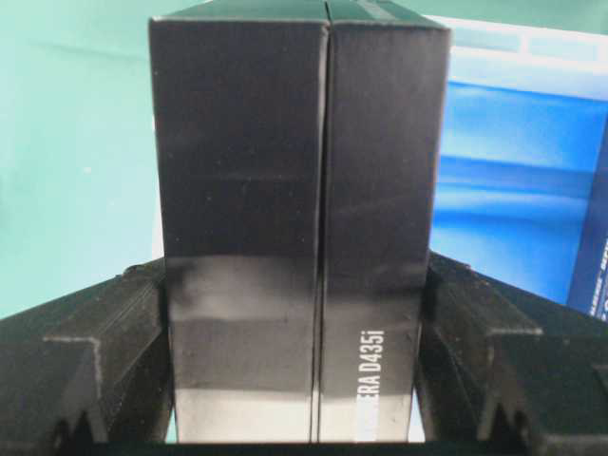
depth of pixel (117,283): 11.9 cm
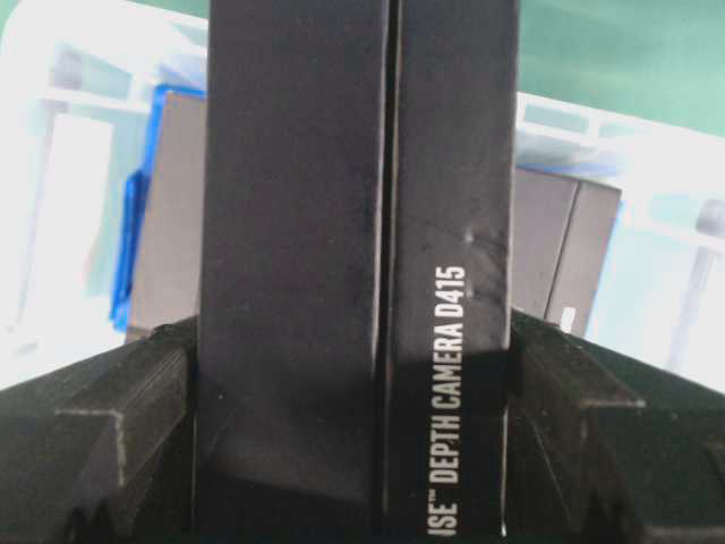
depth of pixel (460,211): 12.0 cm
